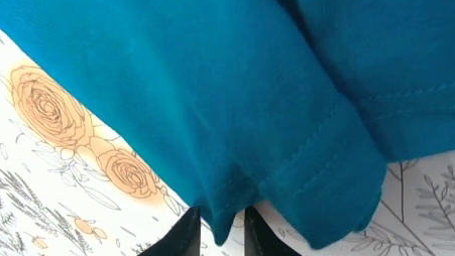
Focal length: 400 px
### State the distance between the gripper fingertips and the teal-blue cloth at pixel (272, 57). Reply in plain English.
Distance from the fingertips to the teal-blue cloth: 2.9 inches.

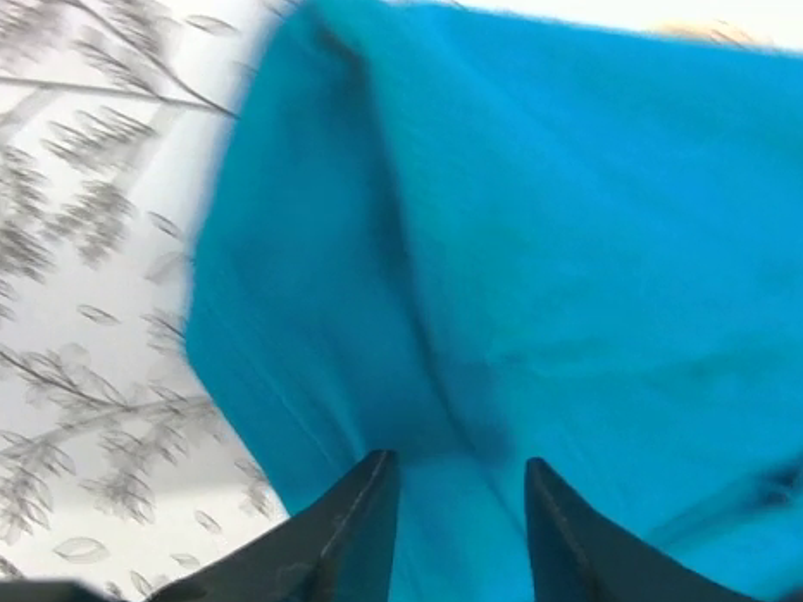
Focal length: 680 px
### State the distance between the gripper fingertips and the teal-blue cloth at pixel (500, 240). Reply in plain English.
Distance from the fingertips to the teal-blue cloth: 2.0 inches.

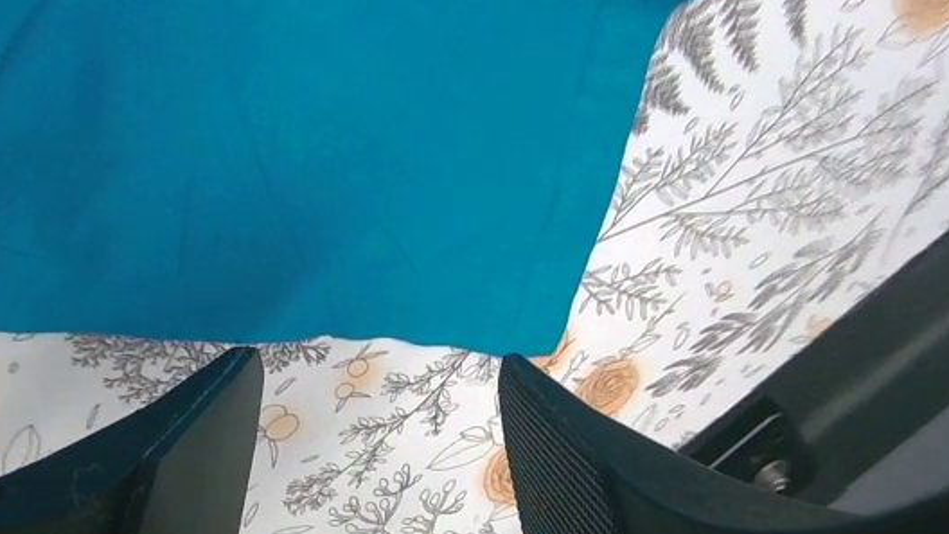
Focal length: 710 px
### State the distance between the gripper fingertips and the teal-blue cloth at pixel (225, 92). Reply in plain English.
Distance from the fingertips to the teal-blue cloth: 2.9 inches.

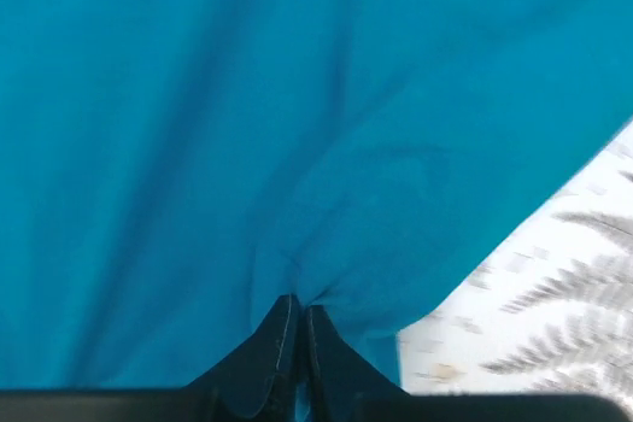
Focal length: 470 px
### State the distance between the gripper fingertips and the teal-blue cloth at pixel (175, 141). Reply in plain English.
Distance from the fingertips to the teal-blue cloth: 3.4 inches.

